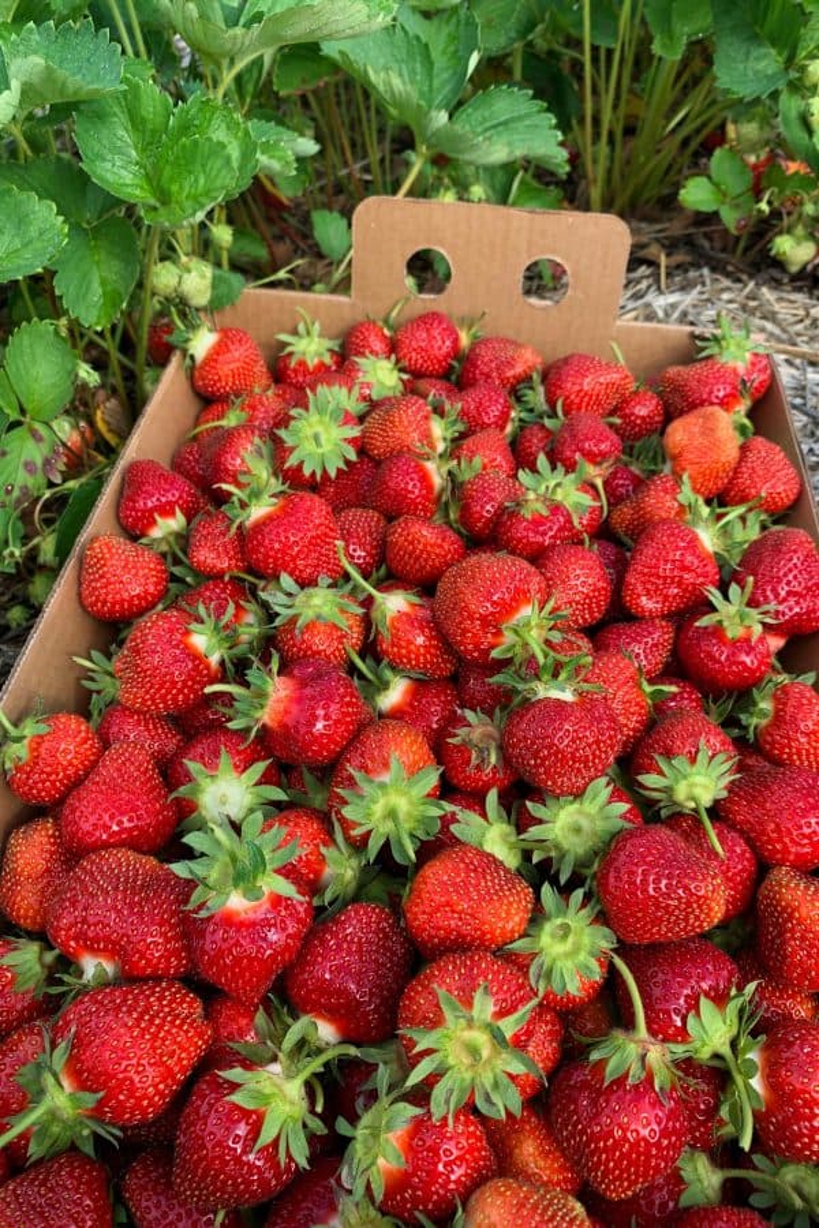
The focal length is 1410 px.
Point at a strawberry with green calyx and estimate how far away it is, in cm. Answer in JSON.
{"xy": [619, 1107], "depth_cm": 37.6}
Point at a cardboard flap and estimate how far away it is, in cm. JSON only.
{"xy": [494, 265], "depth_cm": 60.1}
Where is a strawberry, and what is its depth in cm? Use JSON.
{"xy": [243, 906], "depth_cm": 39.2}
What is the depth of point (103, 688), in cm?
49.2
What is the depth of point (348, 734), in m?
0.442
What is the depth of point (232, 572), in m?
0.493
